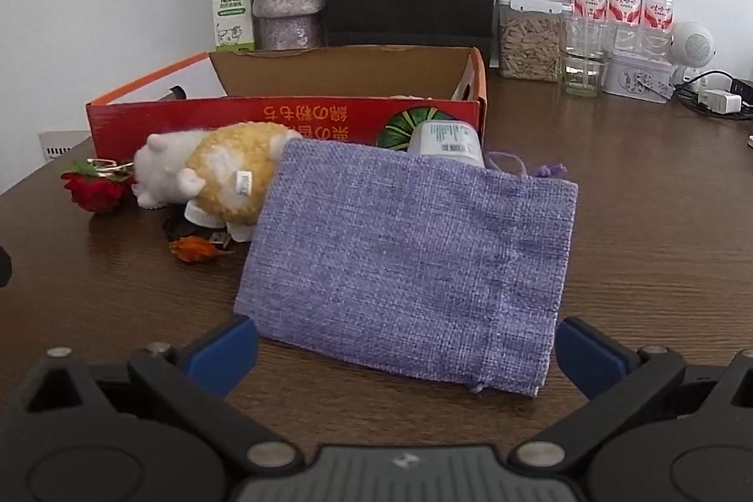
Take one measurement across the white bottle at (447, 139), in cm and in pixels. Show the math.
Actual size ≈ 3.8 cm
Endpoints: (413, 133), (481, 146)
Apparent size = √((481 − 413)² + (146 − 133)²) = 69 px
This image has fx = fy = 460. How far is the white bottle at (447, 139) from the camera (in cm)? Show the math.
Depth = focal length × actual size ÷ apparent size = 460 × 3.8 ÷ 69 = 25.3 cm
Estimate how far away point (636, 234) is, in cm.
28.6
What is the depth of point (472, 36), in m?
0.653
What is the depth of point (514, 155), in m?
0.407
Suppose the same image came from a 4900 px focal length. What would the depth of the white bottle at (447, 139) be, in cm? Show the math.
Depth = focal length × actual size ÷ apparent size = 4900 × 3.8 ÷ 69 = 269.9 cm
